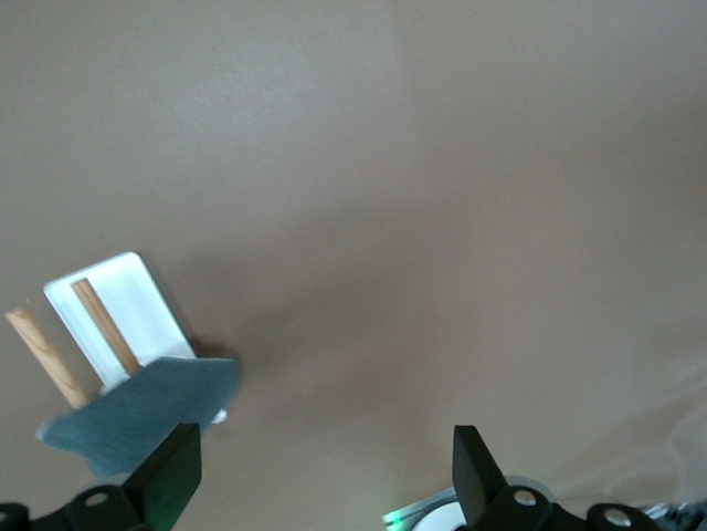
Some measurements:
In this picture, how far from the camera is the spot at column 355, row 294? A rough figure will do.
The estimated depth of the spot at column 355, row 294 from the camera is 55 centimeters.
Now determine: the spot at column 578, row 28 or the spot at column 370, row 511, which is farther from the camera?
Of the pair the spot at column 578, row 28 and the spot at column 370, row 511, the one farther out is the spot at column 370, row 511.
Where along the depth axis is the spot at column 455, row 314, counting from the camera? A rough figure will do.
Relative to the camera, the spot at column 455, row 314 sits at a depth of 59 centimeters.
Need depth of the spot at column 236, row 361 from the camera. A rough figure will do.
Along the camera's viewing axis, the spot at column 236, row 361 is 54 centimeters out.
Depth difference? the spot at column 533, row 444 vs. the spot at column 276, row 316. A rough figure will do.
The offset in depth of the spot at column 533, row 444 relative to the spot at column 276, row 316 is 15 centimeters.
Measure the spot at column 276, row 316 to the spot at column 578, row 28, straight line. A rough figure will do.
The Euclidean distance from the spot at column 276, row 316 to the spot at column 578, row 28 measures 52 centimeters.
